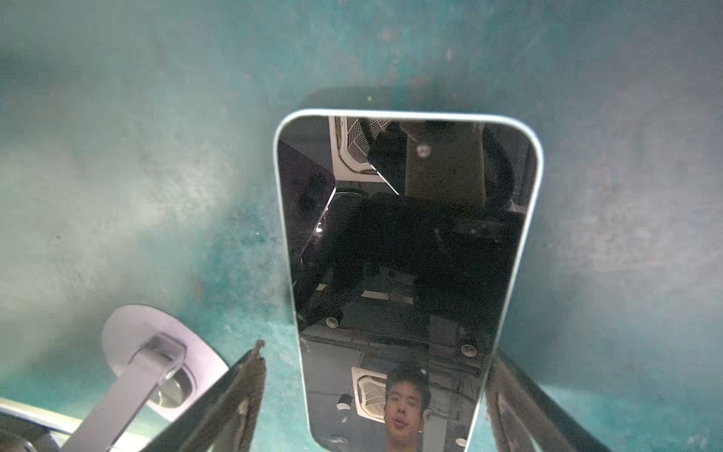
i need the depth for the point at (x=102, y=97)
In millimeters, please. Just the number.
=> 89
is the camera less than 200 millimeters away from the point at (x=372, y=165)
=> Yes
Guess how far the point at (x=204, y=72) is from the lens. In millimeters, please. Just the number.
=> 79
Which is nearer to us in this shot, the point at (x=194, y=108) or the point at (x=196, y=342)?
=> point at (x=194, y=108)
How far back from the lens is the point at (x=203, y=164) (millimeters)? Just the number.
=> 90
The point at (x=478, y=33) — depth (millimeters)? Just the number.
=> 62
